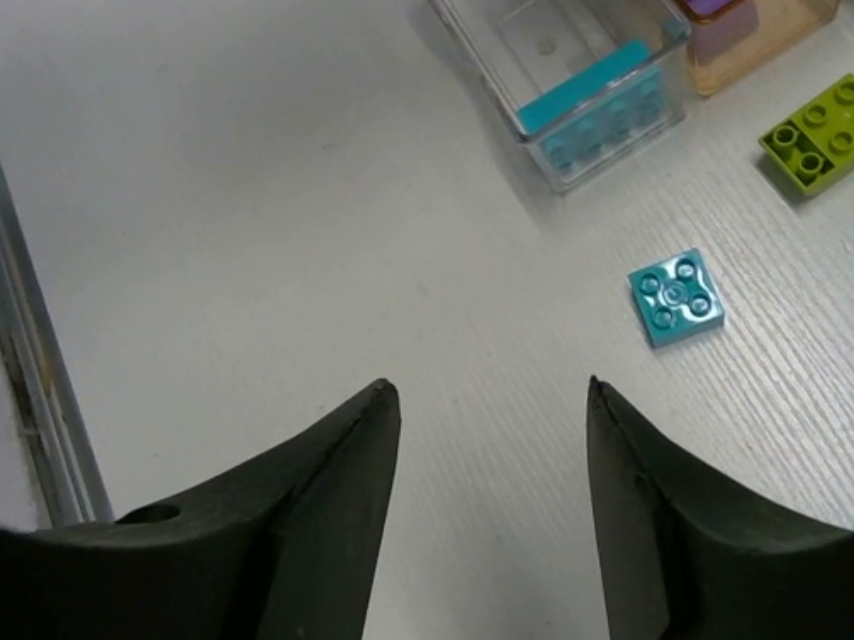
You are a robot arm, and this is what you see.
[request] Gripper's leading side when heading for the flat cyan brick located at (x=678, y=297), camera view: right or left?
[reply] Right
[request] If this photo were mirrored top-to-bottom, would the metal rail located at (x=28, y=364) appear on the right or left of the flat cyan brick located at (x=678, y=297)?
[reply] Left
[request] Does the right side of the frame lie nearer to the metal rail located at (x=28, y=364) than the left side does?
[reply] No
